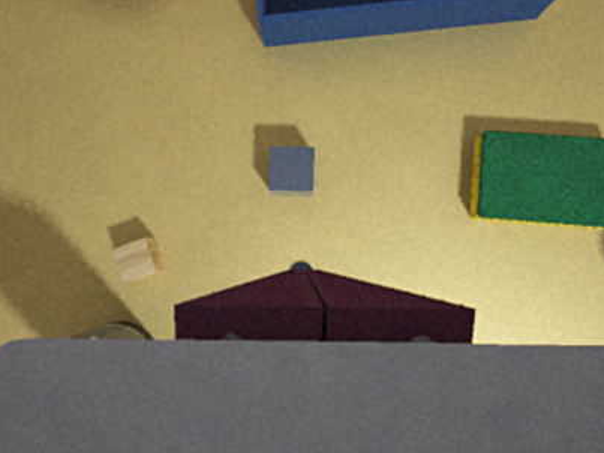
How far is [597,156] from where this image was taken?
0.38 meters

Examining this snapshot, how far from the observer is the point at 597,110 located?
410mm

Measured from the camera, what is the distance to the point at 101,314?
411 millimetres

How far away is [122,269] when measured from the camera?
1.262ft

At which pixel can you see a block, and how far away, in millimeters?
(291, 171), 379 millimeters

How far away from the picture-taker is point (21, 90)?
1.387 feet

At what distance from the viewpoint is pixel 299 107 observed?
416 millimetres

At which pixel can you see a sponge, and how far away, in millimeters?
[549, 179], 383 millimeters

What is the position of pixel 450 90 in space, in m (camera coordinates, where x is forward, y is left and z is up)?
(0.414, -0.121, 0.112)

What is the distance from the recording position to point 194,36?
0.42 meters

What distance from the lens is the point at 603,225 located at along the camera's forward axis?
1.248 ft
